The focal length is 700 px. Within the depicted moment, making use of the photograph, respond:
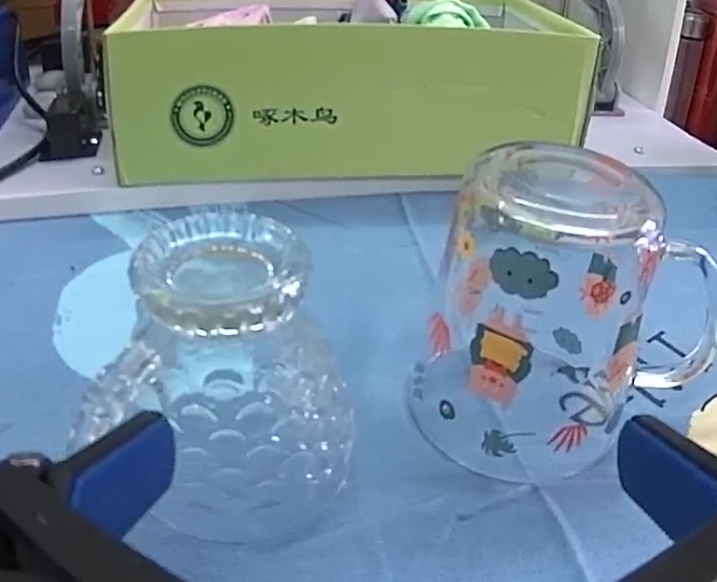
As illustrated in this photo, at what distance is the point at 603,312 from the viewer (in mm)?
202

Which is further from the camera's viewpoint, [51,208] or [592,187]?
[51,208]

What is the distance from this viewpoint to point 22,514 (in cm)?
7.9

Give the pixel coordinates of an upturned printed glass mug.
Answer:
(544, 312)

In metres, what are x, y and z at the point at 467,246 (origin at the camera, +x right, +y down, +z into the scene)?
(0.034, -0.014, 0.215)

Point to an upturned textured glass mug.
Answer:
(221, 370)

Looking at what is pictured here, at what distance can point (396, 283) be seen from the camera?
13.16 inches

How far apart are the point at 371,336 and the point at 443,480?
0.08 metres

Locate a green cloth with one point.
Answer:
(447, 13)

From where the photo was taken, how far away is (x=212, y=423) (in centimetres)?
18.9

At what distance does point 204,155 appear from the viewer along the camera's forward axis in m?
0.37

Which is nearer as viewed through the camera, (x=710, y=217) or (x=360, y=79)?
(x=360, y=79)

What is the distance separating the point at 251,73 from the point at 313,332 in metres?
0.19

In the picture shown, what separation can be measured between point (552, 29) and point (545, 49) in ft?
0.22

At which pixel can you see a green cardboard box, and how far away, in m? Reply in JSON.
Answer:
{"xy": [352, 115], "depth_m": 0.372}

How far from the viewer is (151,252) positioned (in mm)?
196

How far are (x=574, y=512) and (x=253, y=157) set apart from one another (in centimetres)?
25.3

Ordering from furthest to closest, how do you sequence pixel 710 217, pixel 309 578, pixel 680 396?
pixel 710 217 → pixel 680 396 → pixel 309 578

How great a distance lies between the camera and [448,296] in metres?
0.23

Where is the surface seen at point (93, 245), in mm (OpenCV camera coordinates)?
(-141, -23, 349)

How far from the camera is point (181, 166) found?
37.2 cm
